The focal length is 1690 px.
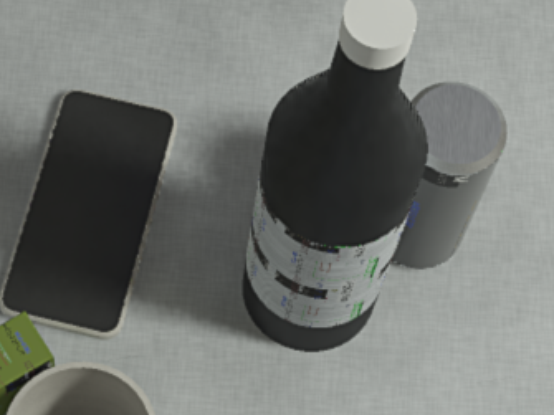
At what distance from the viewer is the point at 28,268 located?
0.937 metres

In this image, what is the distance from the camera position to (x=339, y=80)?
0.712 meters

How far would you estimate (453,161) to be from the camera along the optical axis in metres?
0.844

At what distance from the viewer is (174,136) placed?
38.62 inches

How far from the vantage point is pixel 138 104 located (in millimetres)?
984

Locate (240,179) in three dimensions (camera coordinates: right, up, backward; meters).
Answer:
(-0.021, 0.016, -0.979)

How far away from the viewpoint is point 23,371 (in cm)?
83.1

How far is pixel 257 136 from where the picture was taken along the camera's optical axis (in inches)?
39.03

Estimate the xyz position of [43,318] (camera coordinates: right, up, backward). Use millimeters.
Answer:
(-128, -61, -926)

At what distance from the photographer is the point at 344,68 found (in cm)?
70.2

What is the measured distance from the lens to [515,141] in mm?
1003

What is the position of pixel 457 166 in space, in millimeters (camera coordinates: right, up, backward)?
(90, 21, -844)
